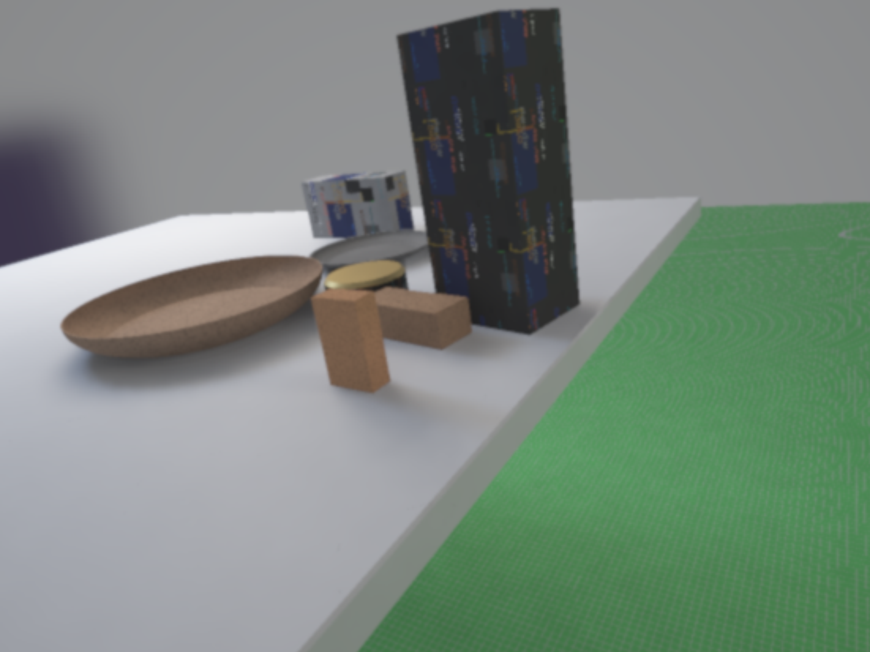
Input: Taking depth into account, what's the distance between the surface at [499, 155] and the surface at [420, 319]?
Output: 0.14 meters.
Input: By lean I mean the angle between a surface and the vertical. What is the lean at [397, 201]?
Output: 1°.
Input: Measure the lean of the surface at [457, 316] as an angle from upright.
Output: 0°.
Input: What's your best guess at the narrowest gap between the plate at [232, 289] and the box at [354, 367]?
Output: 0.13 meters.
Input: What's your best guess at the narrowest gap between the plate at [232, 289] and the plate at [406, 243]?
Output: 0.04 meters.
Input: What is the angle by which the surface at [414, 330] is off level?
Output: 90°.
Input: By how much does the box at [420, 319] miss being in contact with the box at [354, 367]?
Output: 0.06 meters.
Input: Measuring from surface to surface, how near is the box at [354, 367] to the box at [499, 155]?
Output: 0.12 meters.
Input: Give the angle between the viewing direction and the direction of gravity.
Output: 70°.
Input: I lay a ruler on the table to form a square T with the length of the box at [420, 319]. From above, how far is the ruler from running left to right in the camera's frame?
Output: 46°.
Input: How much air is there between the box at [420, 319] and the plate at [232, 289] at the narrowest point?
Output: 0.08 meters.
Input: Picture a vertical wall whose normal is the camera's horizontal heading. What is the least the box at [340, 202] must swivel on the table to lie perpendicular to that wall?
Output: 53°.
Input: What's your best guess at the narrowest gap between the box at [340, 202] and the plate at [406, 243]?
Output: 0.02 meters.
